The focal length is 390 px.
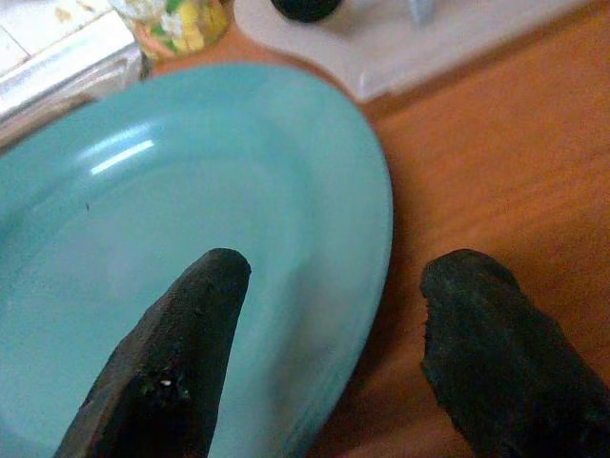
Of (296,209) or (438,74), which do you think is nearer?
(296,209)

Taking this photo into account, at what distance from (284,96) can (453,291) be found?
4.76 inches

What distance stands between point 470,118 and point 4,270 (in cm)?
23.1

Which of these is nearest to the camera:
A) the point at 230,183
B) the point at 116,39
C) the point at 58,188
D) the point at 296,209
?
the point at 296,209

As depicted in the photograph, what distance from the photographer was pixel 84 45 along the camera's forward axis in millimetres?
403

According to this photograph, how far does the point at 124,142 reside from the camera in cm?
21.8

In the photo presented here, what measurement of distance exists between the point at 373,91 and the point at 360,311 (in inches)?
4.54

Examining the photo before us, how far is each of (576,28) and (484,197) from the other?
10.0cm

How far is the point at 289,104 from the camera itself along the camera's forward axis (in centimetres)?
16.7

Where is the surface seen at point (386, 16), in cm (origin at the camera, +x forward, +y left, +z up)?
(21.1, -4.6, 11.6)

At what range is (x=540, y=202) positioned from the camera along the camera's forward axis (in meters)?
0.128

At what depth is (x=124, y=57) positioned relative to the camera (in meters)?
0.370

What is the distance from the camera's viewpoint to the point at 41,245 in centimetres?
19.6

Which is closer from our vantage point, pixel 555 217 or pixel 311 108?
pixel 555 217

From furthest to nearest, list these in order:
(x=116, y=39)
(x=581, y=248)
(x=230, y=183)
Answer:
(x=116, y=39) > (x=230, y=183) > (x=581, y=248)

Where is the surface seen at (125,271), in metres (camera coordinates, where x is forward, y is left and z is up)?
(0.169, 0.079, -0.020)

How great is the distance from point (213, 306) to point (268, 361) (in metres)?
0.040

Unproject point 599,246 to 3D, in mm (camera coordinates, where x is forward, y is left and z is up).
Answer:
(113, -88, -6)

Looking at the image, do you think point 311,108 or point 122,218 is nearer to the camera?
point 311,108

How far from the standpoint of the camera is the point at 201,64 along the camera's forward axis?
0.314 meters

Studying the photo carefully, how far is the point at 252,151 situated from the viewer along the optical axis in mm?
180

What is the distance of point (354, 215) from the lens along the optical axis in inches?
4.73

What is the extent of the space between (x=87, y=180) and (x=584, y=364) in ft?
0.762
